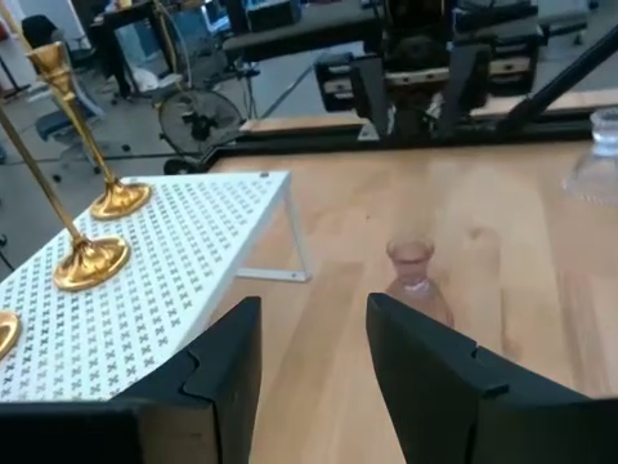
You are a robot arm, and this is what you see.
Guess how far the pink holder at (412, 270) is from the lens.

around 349 mm

Could you tell me how far apart point (131, 172) and the pink holder at (412, 270) really are?

around 3199 mm

Next: point (142, 294) or point (466, 244), which is closer to the camera?

point (142, 294)

the depth at point (340, 193)?

around 627 mm

What depth would a depth sensor at the camera report for point (401, 246)?

around 364 mm

